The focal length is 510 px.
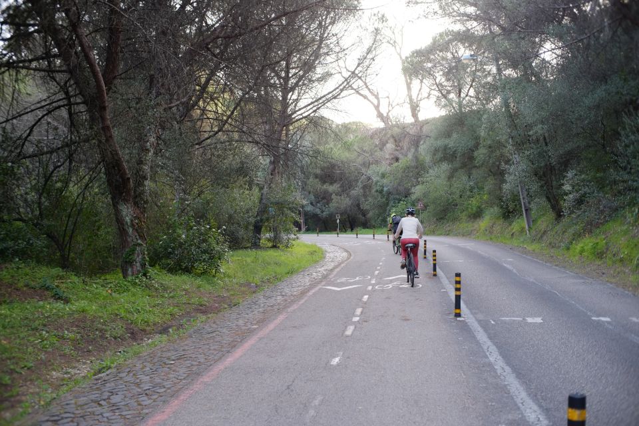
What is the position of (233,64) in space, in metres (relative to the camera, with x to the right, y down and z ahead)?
(-2.02, -3.48, 11.98)

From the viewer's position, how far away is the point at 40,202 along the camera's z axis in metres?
11.6

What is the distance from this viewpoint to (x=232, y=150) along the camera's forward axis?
1770cm

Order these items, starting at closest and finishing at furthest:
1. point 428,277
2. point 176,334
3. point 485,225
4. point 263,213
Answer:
1. point 176,334
2. point 428,277
3. point 263,213
4. point 485,225

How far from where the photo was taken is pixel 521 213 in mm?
35469

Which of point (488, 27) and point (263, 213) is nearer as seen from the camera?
point (488, 27)

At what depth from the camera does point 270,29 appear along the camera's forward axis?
12391mm

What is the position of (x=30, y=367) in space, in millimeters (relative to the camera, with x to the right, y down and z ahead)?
(-3576, 1918, 6336)

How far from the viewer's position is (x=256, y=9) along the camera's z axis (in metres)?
11.5

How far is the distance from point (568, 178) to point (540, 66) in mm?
6189

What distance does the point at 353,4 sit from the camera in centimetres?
1351

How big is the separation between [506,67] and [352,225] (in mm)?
49454

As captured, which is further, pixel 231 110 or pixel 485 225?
pixel 485 225

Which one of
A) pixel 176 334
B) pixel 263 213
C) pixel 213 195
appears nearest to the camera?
pixel 176 334

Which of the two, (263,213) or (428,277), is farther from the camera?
(263,213)

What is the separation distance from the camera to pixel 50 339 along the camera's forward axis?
734 cm

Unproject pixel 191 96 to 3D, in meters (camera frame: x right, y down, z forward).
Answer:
(-3.57, -3.24, 14.26)

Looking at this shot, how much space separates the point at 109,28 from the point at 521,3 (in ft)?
45.9

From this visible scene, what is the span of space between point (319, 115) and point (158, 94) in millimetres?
9577

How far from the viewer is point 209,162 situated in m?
18.2

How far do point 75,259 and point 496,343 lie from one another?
10947mm

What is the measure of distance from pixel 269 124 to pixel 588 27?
1099cm

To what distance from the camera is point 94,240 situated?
1370cm
